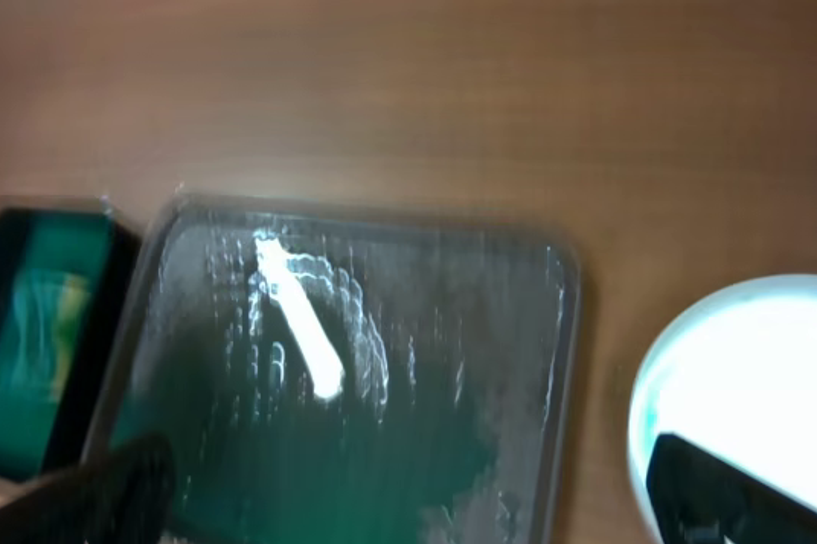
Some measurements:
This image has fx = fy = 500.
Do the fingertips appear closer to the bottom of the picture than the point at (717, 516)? No.
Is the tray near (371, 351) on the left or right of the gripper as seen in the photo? The side of the gripper that the tray near (371, 351) is on is the left.
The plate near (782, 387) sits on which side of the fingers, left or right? In this image, the plate near (782, 387) sits on the gripper's right.
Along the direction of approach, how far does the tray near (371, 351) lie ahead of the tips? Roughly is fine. Measured along the approach axis, the fingertips are short of the tray near (371, 351) by 264 millimeters.
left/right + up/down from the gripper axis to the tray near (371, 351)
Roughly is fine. In the end effector's frame, pointing the fingers straight at the tray near (371, 351) calls for a shift of 34 millimeters to the left and 152 millimeters down.
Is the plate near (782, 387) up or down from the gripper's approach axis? To aim directly at the plate near (782, 387), the end effector must shift, in its own frame, down.
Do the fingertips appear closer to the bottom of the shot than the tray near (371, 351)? Yes.
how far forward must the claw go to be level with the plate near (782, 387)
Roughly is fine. The remaining forward travel before the fingers are even with the plate near (782, 387) is 181 millimeters.
